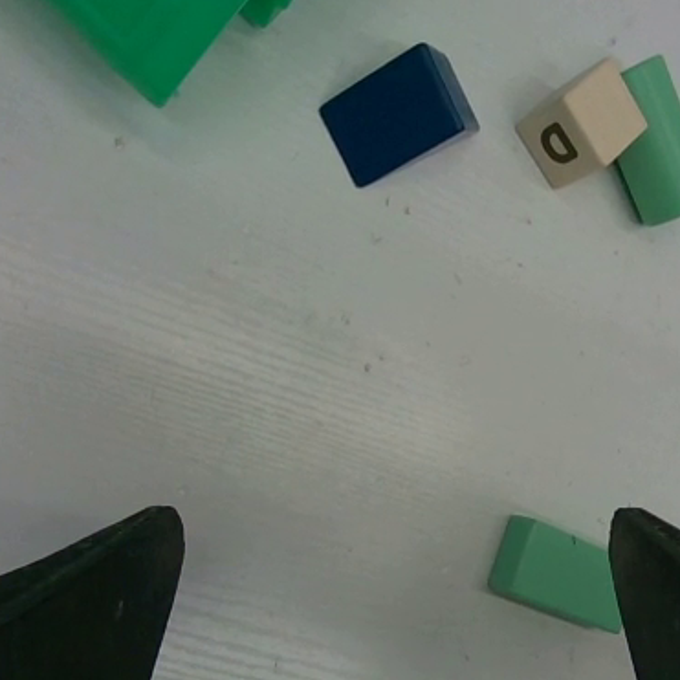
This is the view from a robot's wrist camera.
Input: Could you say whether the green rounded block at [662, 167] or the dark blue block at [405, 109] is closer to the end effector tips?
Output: dark blue block
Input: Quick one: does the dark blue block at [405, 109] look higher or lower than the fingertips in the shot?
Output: higher
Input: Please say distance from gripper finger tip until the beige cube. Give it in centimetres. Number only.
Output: 18.2
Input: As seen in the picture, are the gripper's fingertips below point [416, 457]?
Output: yes
